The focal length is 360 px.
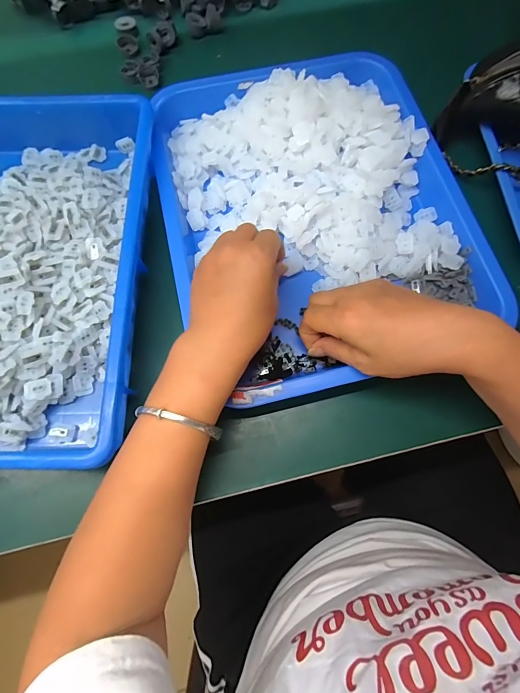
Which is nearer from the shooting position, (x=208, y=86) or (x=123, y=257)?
(x=123, y=257)

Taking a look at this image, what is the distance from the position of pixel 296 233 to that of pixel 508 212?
0.742ft

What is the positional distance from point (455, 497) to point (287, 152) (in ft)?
2.105

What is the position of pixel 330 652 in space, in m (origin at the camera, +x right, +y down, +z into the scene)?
(0.049, 0.214, 0.256)

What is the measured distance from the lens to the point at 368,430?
1.082 feet

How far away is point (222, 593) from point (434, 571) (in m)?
0.283

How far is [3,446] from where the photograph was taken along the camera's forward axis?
31.5 centimetres

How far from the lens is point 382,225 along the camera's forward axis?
36.8cm

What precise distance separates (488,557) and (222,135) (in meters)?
0.769

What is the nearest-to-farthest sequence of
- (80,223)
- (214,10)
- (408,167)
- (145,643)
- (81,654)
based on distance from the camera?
1. (81,654)
2. (145,643)
3. (80,223)
4. (408,167)
5. (214,10)

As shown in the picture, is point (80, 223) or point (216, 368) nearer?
point (216, 368)

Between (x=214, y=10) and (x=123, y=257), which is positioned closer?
(x=123, y=257)

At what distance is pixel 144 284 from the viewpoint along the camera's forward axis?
375 mm

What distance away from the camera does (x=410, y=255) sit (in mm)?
366

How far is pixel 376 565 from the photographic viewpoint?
0.373 meters

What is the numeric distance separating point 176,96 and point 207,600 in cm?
63.8

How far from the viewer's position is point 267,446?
32.6cm

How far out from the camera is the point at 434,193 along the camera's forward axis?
1.267ft

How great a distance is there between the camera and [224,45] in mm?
487

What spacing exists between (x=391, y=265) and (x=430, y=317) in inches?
4.78

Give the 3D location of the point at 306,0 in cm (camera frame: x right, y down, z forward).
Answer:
(6.8, -50.6, 51.2)

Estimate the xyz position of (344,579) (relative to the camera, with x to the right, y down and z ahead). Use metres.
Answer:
(0.086, 0.237, 0.370)

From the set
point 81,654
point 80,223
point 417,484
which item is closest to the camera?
point 81,654
